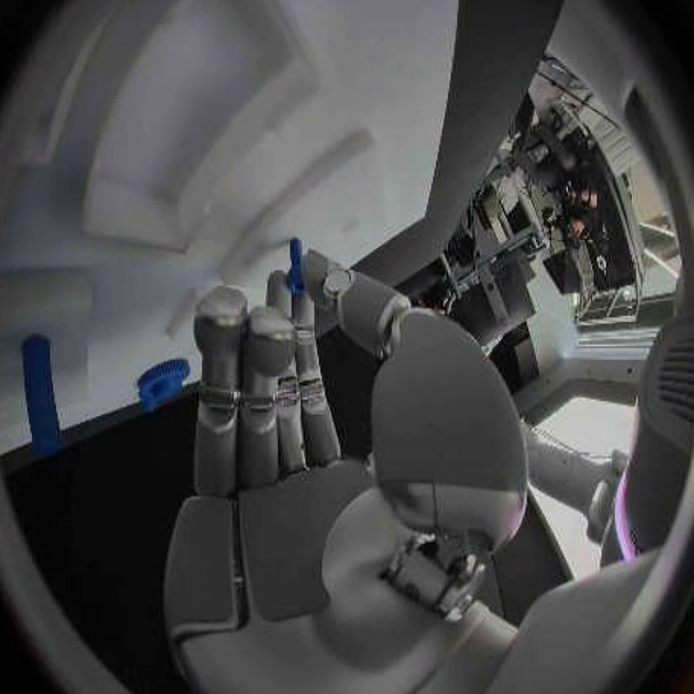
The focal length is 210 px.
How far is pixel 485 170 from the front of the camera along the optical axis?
16.4 cm

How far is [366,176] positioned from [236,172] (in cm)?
7.8

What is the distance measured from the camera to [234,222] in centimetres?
8.5

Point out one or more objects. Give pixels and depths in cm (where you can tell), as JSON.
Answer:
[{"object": "blue bar", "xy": [40, 392]}, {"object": "slim blue peg", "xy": [295, 264]}, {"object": "blue toothed wheel", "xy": [161, 380], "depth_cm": 15.6}]

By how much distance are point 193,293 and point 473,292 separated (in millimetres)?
1371

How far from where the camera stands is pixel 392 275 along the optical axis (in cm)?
46.7

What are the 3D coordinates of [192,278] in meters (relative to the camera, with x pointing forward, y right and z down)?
(0.097, -0.092, -0.033)

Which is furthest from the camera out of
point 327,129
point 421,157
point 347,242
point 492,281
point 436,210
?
point 492,281

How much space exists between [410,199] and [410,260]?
0.869 feet

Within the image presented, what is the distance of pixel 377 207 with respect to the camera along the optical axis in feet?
0.489

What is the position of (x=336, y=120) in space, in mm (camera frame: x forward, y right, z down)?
(66, -4, -77)

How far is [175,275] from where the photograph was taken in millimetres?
85

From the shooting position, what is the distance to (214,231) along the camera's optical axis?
8.1cm

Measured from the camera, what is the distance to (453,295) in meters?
1.093

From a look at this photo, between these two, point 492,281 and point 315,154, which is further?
point 492,281

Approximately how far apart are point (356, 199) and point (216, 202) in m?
0.089

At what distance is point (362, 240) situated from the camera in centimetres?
19.3

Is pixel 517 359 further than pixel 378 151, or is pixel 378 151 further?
pixel 517 359
